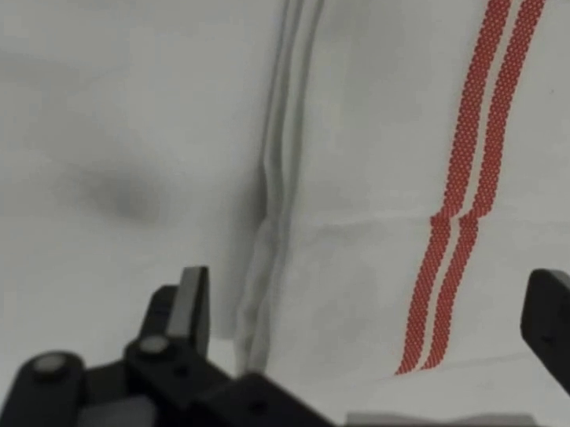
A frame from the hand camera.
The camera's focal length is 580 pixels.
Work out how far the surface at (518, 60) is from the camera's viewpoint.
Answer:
From the viewpoint of this photo, the surface at (518, 60) is 21.7 cm away.
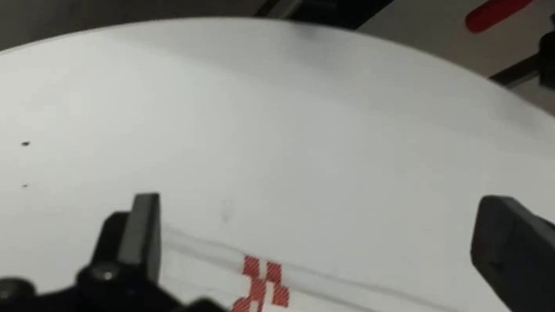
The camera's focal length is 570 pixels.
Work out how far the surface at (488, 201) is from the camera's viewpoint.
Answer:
From the viewpoint of this photo, the surface at (488, 201) is 16.3 cm away.
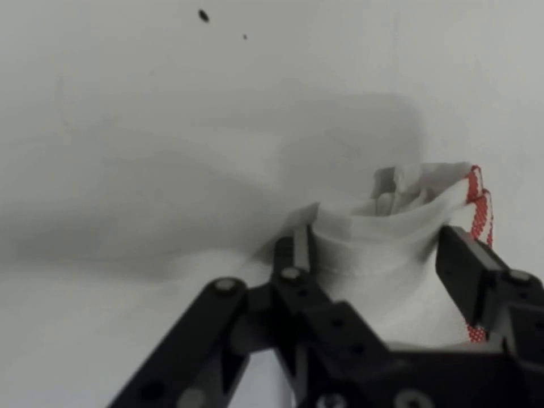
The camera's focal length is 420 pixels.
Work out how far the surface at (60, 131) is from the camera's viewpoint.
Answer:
From the viewpoint of this photo, the surface at (60, 131) is 11.1 cm away.
